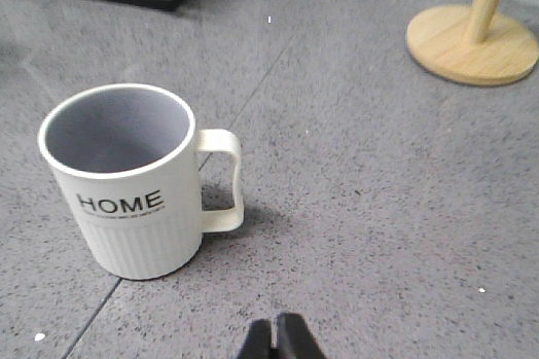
[request] A list of the two items meant to run from left to right was accidentally written right to left. Which item heads that mistaken list, the cup or the handle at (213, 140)?
A) the handle
B) the cup
[reply] A
[request] From the camera's view, to catch the cup before it topples sideways into the handle, put the support on its left or right side?
A) left
B) right
[reply] B
